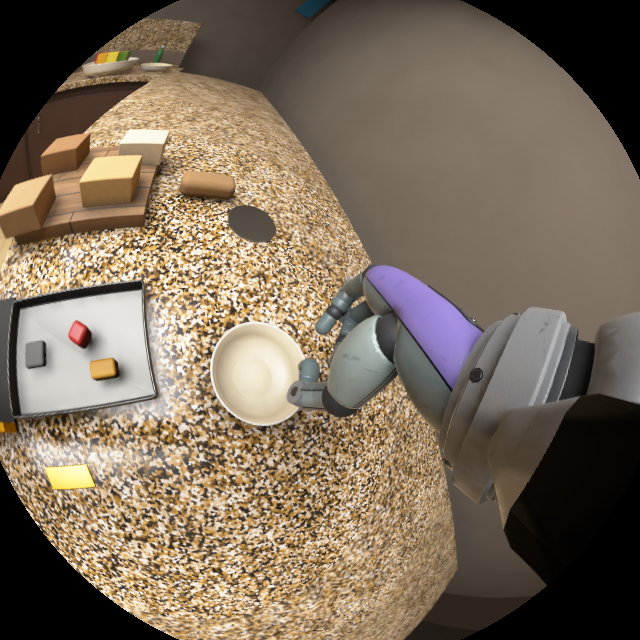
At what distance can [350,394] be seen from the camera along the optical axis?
9.2 centimetres

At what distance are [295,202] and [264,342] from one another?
1.269 ft

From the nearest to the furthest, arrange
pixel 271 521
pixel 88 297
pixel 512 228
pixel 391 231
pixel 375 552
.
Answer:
pixel 88 297
pixel 271 521
pixel 375 552
pixel 512 228
pixel 391 231

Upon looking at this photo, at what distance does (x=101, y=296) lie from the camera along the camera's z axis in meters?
0.157

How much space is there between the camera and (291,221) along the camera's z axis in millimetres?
433

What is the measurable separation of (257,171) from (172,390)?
1.739ft

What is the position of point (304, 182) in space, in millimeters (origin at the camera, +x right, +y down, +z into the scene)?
(-48, -424, 554)

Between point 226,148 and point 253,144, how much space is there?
5.26 inches

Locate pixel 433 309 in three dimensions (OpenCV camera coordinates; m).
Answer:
(0.041, -0.004, 0.069)

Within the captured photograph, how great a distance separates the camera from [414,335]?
6.7 cm

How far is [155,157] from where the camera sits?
8.37 inches

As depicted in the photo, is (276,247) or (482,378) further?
(276,247)

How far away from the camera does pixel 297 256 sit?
39.8cm

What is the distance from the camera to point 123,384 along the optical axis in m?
0.150

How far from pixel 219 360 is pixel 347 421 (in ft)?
0.734

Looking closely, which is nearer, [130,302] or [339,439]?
[130,302]

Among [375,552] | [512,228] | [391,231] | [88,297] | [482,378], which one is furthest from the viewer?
[391,231]

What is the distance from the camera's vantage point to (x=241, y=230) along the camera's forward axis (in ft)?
1.085

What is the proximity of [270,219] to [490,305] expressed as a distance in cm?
56.7

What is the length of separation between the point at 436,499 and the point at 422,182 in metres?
0.932

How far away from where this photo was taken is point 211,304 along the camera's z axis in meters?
0.259

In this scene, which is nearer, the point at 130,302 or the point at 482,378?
the point at 482,378

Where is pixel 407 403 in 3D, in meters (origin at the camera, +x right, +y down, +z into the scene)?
(0.204, 0.195, 0.436)
